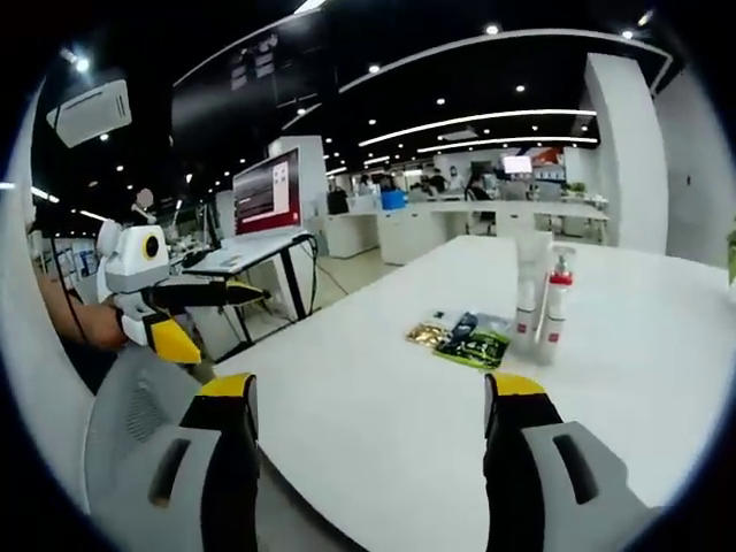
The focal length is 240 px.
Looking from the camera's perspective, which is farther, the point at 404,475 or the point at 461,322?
the point at 461,322

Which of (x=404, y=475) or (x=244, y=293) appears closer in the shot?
(x=404, y=475)

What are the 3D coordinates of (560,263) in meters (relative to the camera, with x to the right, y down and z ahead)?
(0.261, -0.010, 0.259)

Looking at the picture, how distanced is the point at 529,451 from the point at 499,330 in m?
0.406

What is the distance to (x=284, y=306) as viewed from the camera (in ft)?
6.765

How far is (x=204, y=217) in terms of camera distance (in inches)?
44.05

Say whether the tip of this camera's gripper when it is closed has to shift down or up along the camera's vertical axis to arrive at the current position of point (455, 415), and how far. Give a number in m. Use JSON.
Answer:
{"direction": "down", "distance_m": 0.123}

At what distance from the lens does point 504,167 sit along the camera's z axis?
4143mm

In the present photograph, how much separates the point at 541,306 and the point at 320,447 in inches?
13.74

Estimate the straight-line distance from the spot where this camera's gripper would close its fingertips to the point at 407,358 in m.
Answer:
0.272

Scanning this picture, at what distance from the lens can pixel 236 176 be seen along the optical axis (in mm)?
721

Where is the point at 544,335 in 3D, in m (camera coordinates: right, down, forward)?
(0.247, 0.091, 0.273)

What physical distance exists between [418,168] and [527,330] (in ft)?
16.889

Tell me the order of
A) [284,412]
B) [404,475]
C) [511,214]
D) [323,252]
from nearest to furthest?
[404,475]
[284,412]
[511,214]
[323,252]

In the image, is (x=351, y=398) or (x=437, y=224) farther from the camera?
(x=437, y=224)

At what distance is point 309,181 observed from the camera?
431.0 centimetres

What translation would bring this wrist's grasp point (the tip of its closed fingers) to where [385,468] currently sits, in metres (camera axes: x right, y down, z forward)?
(0.005, 0.153, 0.066)

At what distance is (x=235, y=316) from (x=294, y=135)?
426.5 cm

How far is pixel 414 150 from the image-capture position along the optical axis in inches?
191.45

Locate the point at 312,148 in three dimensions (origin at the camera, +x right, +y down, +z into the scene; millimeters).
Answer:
(-1166, -2455, 4334)

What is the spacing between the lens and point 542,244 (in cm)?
27.6

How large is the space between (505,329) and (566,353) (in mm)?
133

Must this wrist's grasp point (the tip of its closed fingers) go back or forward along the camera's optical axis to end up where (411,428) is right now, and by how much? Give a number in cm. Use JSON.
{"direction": "forward", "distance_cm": 11.7}

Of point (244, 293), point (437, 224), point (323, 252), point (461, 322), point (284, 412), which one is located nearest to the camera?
point (244, 293)

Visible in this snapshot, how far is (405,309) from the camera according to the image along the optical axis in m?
0.548

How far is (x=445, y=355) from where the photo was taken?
361 mm

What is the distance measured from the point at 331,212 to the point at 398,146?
2.491m
